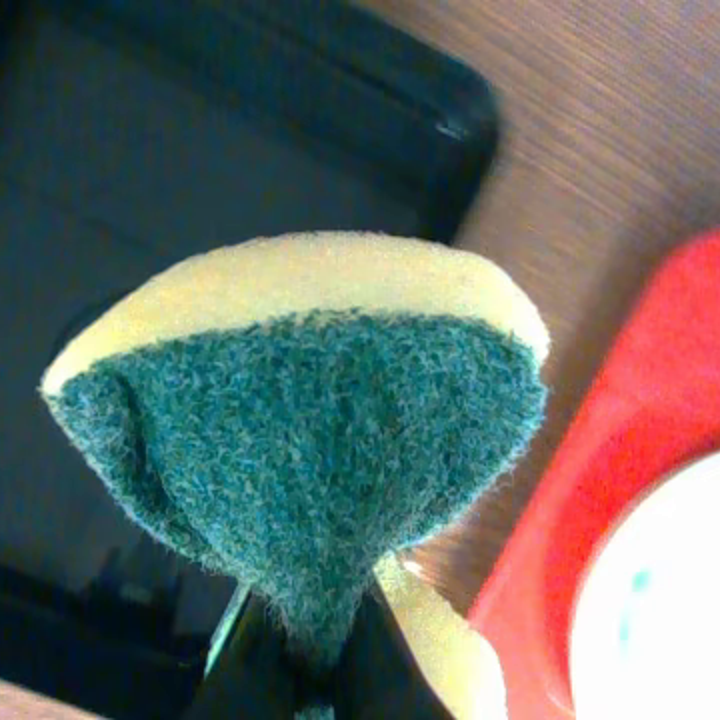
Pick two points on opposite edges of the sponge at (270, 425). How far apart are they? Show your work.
True size ≈ 4.7 cm
Opposite edges: (167, 542), (431, 245)
Apparent size = √((431 − 167)² + (542 − 245)²) = 397 px
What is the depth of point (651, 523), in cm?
29.6
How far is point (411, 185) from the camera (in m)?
0.269
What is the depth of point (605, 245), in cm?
28.6
